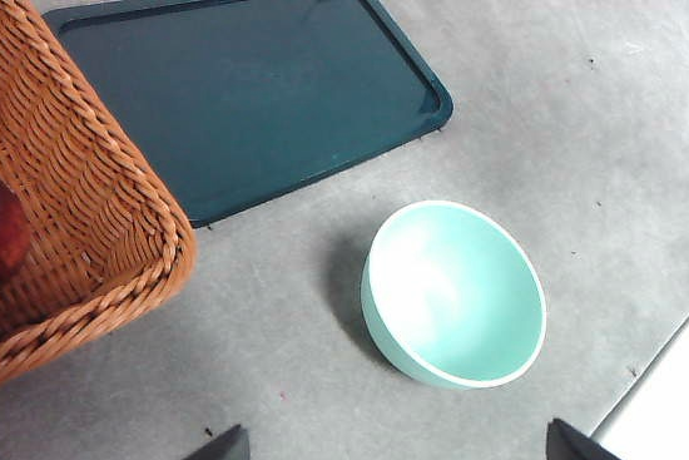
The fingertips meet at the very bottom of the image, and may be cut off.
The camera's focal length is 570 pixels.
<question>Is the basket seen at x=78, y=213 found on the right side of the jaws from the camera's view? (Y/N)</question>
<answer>N</answer>
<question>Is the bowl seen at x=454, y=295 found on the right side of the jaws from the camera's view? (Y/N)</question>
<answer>Y</answer>
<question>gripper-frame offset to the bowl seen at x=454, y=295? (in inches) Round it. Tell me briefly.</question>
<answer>Go 1 inch right, 3 inches down and 11 inches forward.</answer>
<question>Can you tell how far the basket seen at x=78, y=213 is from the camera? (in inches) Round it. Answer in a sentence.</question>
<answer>From where the picture was taken, the basket seen at x=78, y=213 is about 11 inches away.</answer>
